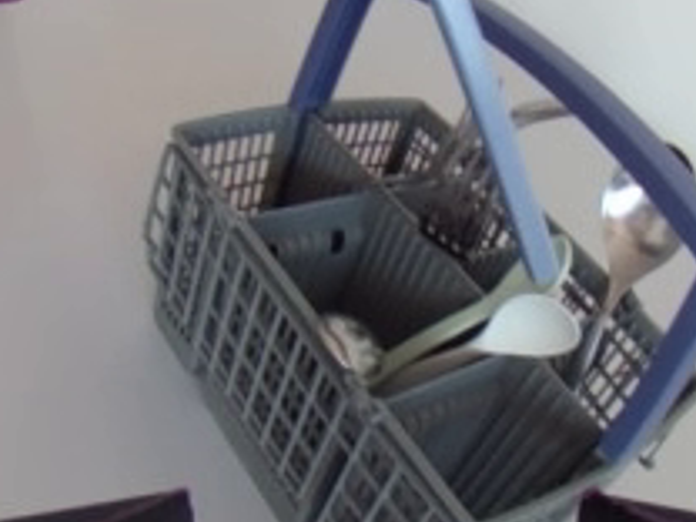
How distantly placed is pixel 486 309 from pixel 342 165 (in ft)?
0.351

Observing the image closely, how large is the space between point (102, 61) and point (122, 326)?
0.947 ft

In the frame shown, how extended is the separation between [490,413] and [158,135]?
1.096 ft

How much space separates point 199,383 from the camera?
0.372 m

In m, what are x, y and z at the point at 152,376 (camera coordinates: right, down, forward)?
(-0.099, 0.057, 0.373)

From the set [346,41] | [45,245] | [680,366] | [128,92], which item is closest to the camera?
[680,366]

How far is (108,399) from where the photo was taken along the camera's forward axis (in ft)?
1.161

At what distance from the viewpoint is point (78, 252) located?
1.383 ft

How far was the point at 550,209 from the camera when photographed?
0.596m

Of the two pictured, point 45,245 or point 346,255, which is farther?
point 45,245

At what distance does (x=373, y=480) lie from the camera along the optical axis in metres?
0.251

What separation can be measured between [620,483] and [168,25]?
536mm

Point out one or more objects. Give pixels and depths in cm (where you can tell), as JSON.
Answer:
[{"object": "basket", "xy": [356, 403], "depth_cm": 24.9}, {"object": "blue utensil", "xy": [453, 21]}]

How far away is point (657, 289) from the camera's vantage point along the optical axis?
0.558m

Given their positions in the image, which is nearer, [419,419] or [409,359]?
[419,419]

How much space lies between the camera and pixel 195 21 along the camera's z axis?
68.1cm

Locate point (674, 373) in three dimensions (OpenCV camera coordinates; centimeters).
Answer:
(10.2, 3.4, 22.2)

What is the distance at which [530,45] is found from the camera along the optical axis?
249 millimetres
